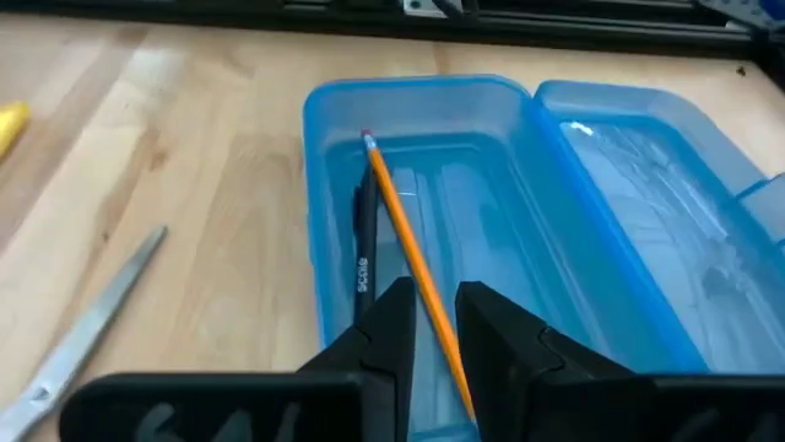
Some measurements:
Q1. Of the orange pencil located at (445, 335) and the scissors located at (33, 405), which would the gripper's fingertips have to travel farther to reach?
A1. the scissors

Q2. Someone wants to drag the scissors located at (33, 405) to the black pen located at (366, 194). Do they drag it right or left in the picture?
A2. right

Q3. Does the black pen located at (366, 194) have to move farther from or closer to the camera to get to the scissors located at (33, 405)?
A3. closer

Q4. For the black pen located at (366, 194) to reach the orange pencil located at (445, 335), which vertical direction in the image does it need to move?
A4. down

